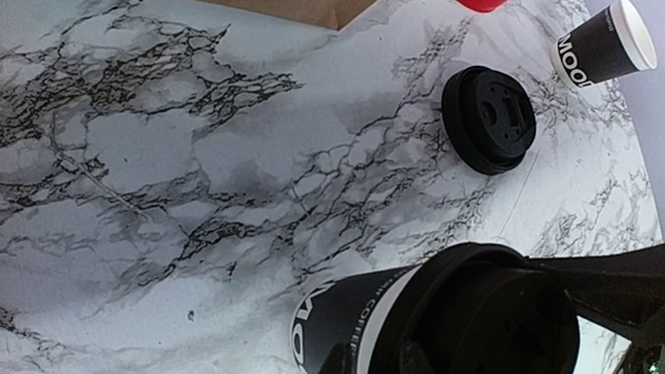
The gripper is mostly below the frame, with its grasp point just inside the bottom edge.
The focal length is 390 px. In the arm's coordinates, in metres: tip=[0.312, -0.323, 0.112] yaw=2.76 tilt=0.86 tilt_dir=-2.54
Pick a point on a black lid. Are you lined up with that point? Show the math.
Black lid: at (491, 122)
Spot straight below the gripper: (375, 358)
Gap right in the picture ≈ 0.165 m
Gap up in the picture ≈ 0.124 m
Picture right, in the arm's axes = (cos(yaw), sin(yaw)) = (cos(2.76), sin(2.76)) = (-0.928, 0.372)
Picture up, in the arm's axes = (-sin(yaw), cos(yaw)) = (-0.372, -0.928)
Move = gap right * picture right + gap up * picture up = 0.165 * (-0.928, 0.372) + 0.124 * (-0.372, -0.928) = (-0.199, -0.054) m
Goal = tip + move = (0.312, -0.323) + (-0.199, -0.054) = (0.113, -0.377) m
Distance to move = sqrt((-0.199)^2 + (-0.054)^2) = 0.206 m
Lined up (within 0.02 m)? 0.206 >= 0.02, so no
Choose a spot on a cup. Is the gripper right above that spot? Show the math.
Cup: at (611, 47)
Spot straight below the gripper: (375, 358)
Gap right in the picture ≈ 0.320 m
Gap up in the picture ≈ 0.222 m
Picture right, in the arm's axes = (cos(yaw), sin(yaw)) = (cos(2.76), sin(2.76)) = (-0.928, 0.372)
Picture up, in the arm's axes = (-sin(yaw), cos(yaw)) = (-0.372, -0.928)
Move = gap right * picture right + gap up * picture up = 0.320 * (-0.928, 0.372) + 0.222 * (-0.372, -0.928) = (-0.380, -0.087) m
Goal = tip + move = (0.312, -0.323) + (-0.380, -0.087) = (-0.068, -0.410) m
Distance to move = sqrt((-0.380)^2 + (-0.087)^2) = 0.390 m
Lined up (within 0.02 m)? 0.390 >= 0.02, so no
